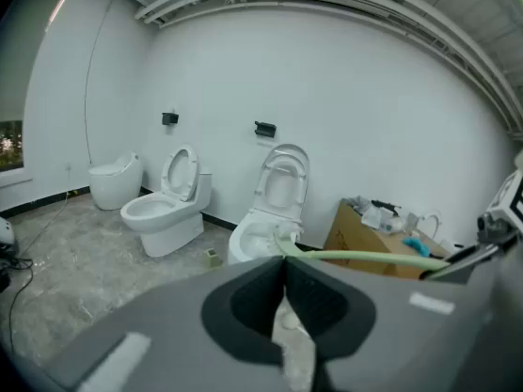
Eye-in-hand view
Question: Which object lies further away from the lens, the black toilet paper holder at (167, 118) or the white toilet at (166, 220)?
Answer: the black toilet paper holder

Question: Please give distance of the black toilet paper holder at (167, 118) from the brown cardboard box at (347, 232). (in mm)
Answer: approximately 1981 mm

